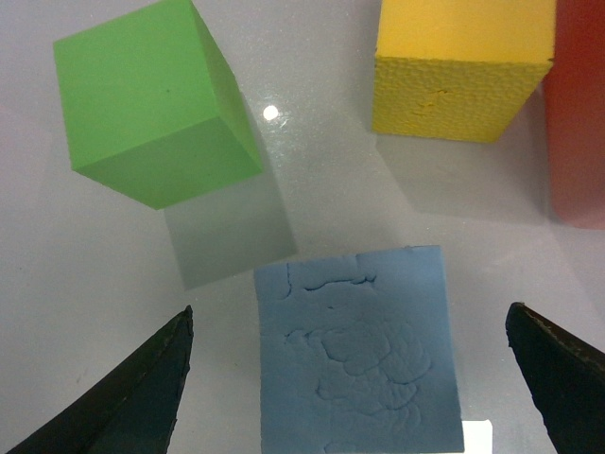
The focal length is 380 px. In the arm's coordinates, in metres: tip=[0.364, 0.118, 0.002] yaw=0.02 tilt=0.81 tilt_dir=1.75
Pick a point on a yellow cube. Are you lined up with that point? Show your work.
Yellow cube: at (463, 66)
Where the gripper would land, going straight down: (336, 318)
Error right in the image ≈ 0.047 m
Error up in the image ≈ 0.089 m
Image right, in the arm's axes = (cos(yaw), sin(yaw)) = (cos(0.02), sin(0.02)) = (1.000, 0.020)
Image up, in the arm's axes = (-sin(yaw), cos(yaw)) = (-0.020, 1.000)
Move = error right × image right + error up × image up = 0.047 × (1.000, 0.020) + 0.089 × (-0.020, 1.000) = (0.045, 0.090) m
Target = tip + move = (0.364, 0.118) + (0.045, 0.090) = (0.409, 0.208) m
Length of the move = √(0.045² + 0.090²) = 0.101 m
Lined up (within 0.02 m)? 0.101 ≥ 0.02, so no
